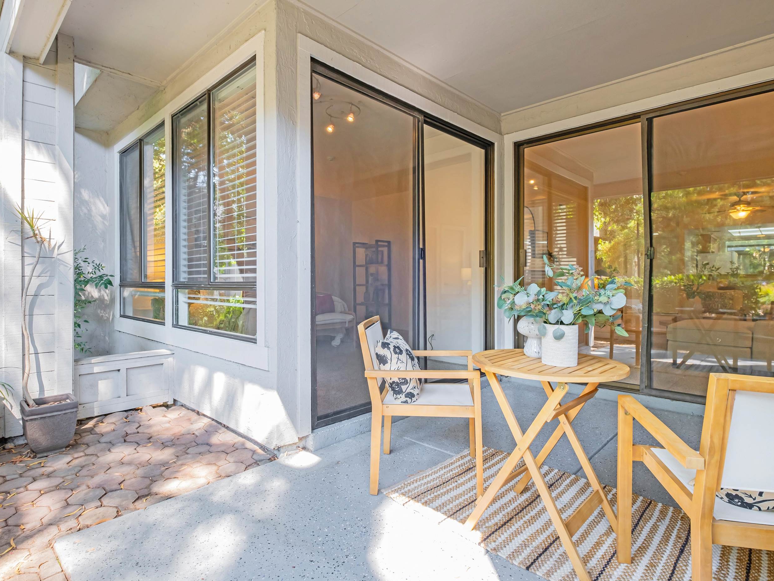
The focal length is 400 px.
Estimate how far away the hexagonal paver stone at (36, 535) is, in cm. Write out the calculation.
Opposite edges: (15, 543), (58, 530)
Real span ≈ 17.6 cm
Span in the image = √((58 − 15)² + (543 − 530)²) = 45 px
Depth = focal length × real span ÷ span in the image = 400 × 17.6 ÷ 45 = 156.4 cm
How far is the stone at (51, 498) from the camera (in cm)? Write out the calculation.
Opposite edges: (35, 505), (72, 492)
Real span ≈ 17.9 cm
Span in the image = √((72 − 35)² + (505 − 492)²) = 39 px
Depth = focal length × real span ÷ span in the image = 400 × 17.9 ÷ 39 = 183.6 cm
